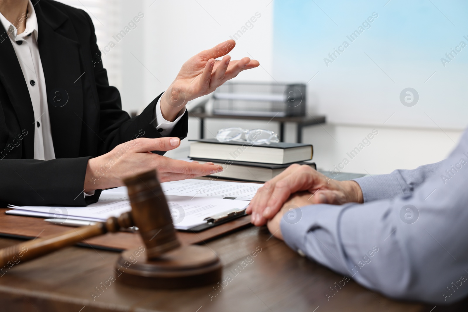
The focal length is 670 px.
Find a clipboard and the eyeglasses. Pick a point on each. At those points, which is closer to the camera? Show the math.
Clipboard: at (217, 220), depth: about 84.6 cm
Eyeglasses: at (247, 135), depth: about 133.0 cm
Compare the depths: 84.6 < 133.0
Answer: clipboard
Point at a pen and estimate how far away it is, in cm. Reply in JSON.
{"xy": [70, 222], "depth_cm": 83.6}
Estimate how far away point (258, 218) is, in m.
0.831
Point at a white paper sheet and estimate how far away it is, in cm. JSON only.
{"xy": [120, 204], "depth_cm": 94.4}
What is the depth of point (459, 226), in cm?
66.2
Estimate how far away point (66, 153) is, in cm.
130.3
